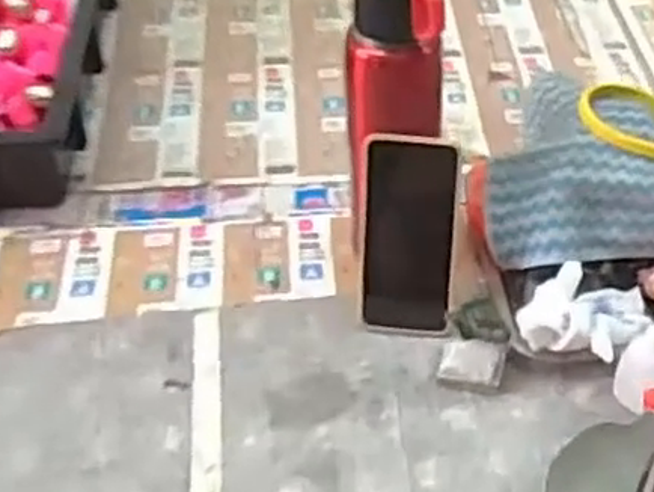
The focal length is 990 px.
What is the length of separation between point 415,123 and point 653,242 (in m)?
0.21

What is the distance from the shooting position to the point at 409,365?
2.545 feet

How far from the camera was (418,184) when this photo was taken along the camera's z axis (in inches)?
30.34

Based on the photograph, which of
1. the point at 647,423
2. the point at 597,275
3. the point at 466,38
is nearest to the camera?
the point at 647,423

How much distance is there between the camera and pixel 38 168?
92.2cm

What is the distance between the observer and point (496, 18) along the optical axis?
1146 mm

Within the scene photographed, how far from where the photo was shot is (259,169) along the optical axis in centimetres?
97.3

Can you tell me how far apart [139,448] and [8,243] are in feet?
0.87

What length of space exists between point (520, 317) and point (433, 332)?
75 mm

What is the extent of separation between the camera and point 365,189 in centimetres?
79.0

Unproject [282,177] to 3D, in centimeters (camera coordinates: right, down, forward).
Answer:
(-4.0, -6.4, 96.4)

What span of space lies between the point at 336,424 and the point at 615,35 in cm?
61.4

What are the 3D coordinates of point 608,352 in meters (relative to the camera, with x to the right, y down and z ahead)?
(0.214, 0.081, 0.730)

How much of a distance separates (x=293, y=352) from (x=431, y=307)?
117 mm

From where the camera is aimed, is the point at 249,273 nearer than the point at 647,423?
No

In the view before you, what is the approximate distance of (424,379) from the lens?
0.76m

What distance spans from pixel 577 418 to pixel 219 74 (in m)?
0.56

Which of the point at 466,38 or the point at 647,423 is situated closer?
the point at 647,423

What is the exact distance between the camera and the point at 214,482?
0.71 meters

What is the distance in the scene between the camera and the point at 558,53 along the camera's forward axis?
1.09 meters

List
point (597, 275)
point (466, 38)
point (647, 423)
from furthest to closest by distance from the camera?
point (466, 38) > point (597, 275) > point (647, 423)

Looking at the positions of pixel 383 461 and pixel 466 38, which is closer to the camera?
pixel 383 461

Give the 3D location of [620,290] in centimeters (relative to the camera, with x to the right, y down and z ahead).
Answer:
(23.6, 3.5, 77.5)
